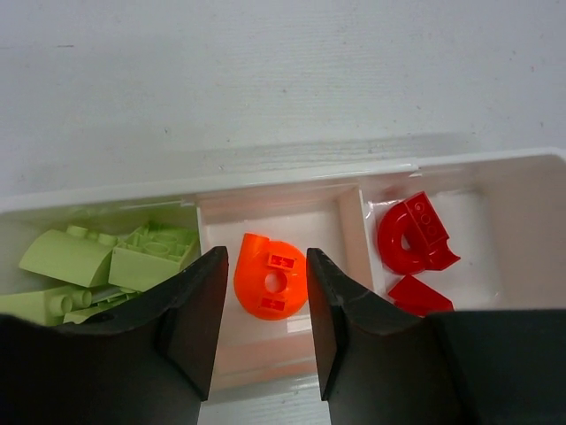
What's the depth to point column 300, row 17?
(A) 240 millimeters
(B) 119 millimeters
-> A
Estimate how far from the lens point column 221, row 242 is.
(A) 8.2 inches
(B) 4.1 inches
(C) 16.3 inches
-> A
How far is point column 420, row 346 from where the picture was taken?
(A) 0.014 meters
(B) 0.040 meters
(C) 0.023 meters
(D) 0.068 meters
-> B
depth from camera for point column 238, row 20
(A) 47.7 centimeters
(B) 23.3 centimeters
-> B
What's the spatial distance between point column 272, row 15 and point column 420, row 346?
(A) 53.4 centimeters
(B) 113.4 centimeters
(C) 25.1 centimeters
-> C
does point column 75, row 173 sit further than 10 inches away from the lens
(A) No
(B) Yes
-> A
